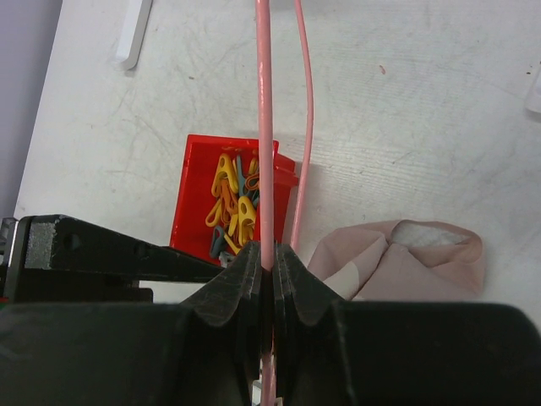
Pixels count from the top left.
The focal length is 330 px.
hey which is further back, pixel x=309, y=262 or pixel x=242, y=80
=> pixel x=242, y=80
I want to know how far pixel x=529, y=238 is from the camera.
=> 30.5 cm
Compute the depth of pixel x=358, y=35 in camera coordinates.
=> 38.8 cm
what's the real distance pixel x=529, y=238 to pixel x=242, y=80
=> 37.6 cm
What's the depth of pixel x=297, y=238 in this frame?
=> 40.4 cm
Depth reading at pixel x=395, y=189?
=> 36.1 cm
